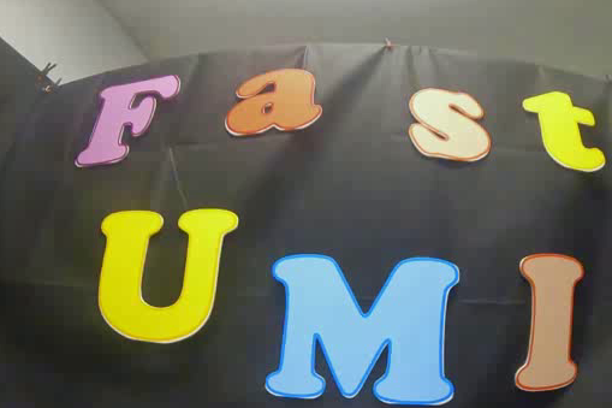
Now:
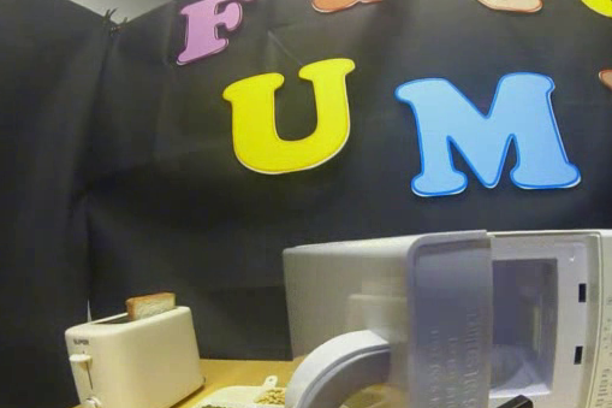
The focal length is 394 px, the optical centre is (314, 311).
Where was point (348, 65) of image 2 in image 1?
[231, 221]
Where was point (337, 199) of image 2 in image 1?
[191, 376]
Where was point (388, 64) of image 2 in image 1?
[278, 224]
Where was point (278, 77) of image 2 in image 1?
[158, 219]
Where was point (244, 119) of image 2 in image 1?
[114, 265]
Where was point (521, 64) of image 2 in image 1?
[430, 240]
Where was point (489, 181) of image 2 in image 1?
[349, 390]
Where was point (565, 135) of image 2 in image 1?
[451, 343]
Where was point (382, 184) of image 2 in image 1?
[238, 373]
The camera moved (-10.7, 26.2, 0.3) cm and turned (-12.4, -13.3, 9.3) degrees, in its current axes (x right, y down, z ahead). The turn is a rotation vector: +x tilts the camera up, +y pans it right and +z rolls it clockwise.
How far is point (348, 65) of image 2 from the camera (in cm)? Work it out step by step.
Match in image 1: (231, 221)
Lens distortion: too large to triangulate
Depth by eye ≈ 69.6 cm
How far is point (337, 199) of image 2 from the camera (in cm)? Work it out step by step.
Match in image 1: (191, 376)
Lens distortion: too large to triangulate
Depth by eye ≈ 75.4 cm
